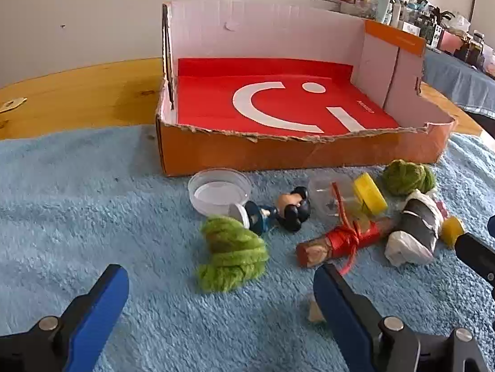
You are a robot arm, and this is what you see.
- Does the fuzzy green plush toy seen at column 238, row 251 exceed the width that fits between gripper fingers opened to 1 cm?
- yes
- Measured against the cardboard box seen at column 380, row 59, does the fuzzy green plush toy seen at column 238, row 251 sit left or right in the frame?
- left
- Suppose the fuzzy green plush toy seen at column 238, row 251 doesn't move. Would the cardboard box seen at column 380, row 59 have to travel farther from the camera or closer to the camera to reach it?
- closer
- With respect to the cardboard box seen at column 380, row 59, does the fuzzy green plush toy seen at column 238, row 251 appear down or up in the frame?
- down
